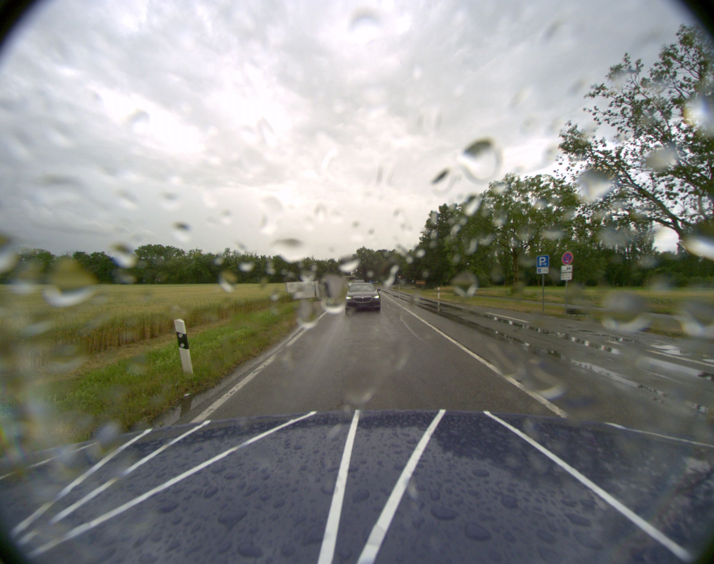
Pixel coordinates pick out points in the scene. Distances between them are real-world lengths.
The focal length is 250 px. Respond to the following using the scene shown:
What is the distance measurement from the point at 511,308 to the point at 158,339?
60.0 ft

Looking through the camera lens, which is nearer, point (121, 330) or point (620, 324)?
point (121, 330)

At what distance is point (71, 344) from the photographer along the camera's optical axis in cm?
631

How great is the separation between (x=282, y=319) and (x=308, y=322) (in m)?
1.13

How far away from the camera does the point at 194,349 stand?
624cm

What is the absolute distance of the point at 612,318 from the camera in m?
11.4

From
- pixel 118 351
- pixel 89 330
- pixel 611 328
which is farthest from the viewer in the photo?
pixel 611 328

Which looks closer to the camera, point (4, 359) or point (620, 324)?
point (4, 359)

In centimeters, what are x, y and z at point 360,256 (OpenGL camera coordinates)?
(78, 890, -7937)

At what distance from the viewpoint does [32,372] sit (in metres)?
5.49

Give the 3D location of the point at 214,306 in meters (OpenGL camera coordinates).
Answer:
(-6.96, -1.06, -12.12)

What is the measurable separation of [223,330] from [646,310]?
21.5 m

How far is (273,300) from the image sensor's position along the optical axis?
19.5m

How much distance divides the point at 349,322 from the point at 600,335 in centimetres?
837

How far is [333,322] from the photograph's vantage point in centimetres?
1030

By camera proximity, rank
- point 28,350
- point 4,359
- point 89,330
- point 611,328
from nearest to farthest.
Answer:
point 4,359 → point 28,350 → point 89,330 → point 611,328

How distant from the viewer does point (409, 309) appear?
14127 millimetres

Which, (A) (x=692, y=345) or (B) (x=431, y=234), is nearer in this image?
(A) (x=692, y=345)

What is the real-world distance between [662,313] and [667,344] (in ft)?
31.5

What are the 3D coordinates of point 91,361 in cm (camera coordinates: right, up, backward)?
(-682, -196, -641)

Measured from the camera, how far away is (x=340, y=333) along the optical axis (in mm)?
8232

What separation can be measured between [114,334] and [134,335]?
2.00ft

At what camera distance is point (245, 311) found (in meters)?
15.3
